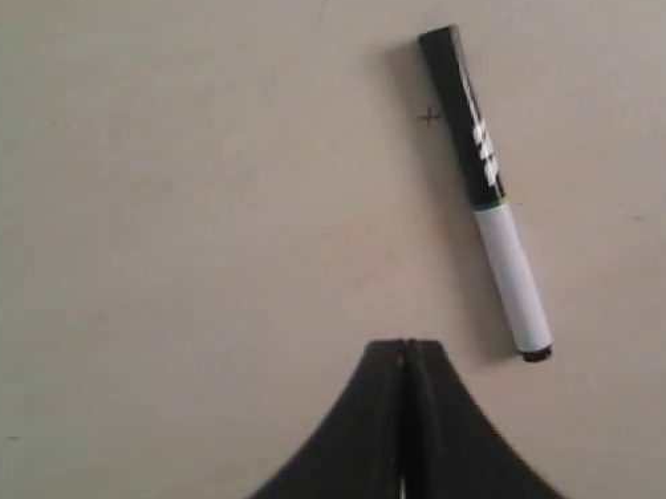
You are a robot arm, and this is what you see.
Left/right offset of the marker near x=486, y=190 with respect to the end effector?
Just about 34mm right.
